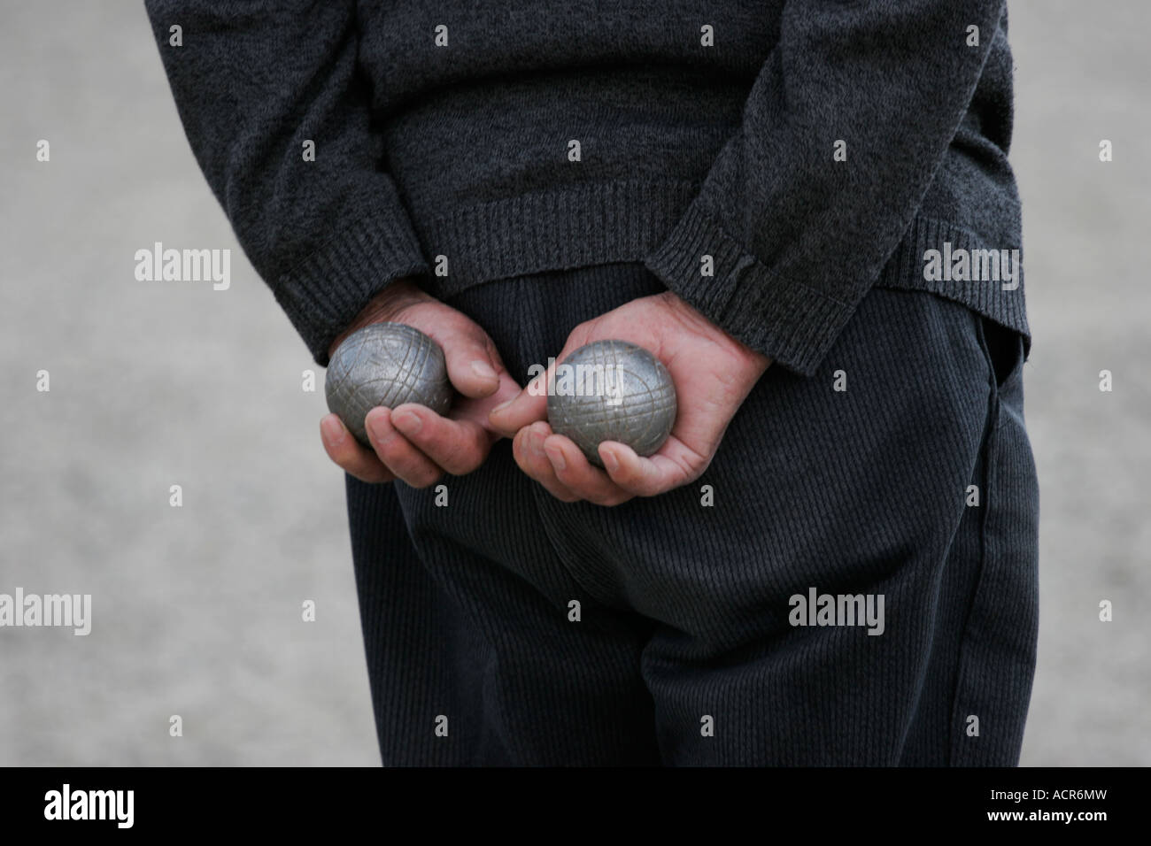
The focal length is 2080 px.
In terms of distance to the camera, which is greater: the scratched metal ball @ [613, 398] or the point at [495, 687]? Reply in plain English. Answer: Of the two, the scratched metal ball @ [613, 398] and the point at [495, 687], the farther is the point at [495, 687].
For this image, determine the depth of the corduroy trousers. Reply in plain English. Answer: The camera depth at the corduroy trousers is 1.2m.
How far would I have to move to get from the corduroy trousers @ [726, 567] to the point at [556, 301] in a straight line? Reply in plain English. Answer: A straight line from the corduroy trousers @ [726, 567] to the point at [556, 301] would be 0.2m long.
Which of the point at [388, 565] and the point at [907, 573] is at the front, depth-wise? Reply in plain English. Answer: Of the point at [907, 573] and the point at [388, 565], the one nearer the lens is the point at [907, 573].
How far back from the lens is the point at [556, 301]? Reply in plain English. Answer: The camera is separated from the point at [556, 301] by 1.3m.
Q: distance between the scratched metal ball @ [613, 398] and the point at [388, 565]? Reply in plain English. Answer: The real-world distance between the scratched metal ball @ [613, 398] and the point at [388, 565] is approximately 0.3m.
